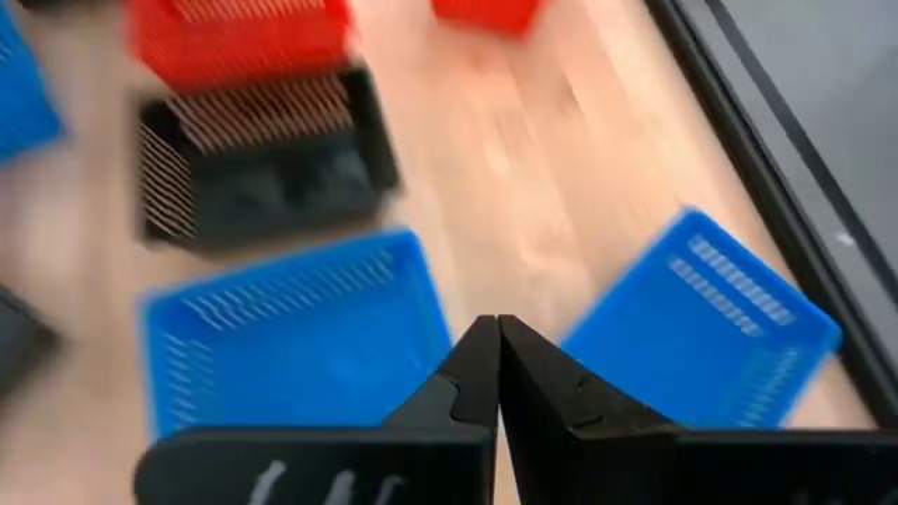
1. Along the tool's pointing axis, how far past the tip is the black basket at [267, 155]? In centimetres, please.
24.4 centimetres.
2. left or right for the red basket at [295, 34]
Left.
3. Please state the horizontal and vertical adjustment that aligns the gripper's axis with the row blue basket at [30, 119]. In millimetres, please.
293 millimetres left, then 35 millimetres up.
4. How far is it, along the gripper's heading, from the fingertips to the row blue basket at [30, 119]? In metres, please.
0.217 metres.
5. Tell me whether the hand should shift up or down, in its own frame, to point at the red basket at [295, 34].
Up.
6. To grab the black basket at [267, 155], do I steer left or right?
Left.
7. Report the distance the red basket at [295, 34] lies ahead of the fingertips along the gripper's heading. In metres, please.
0.256 metres.
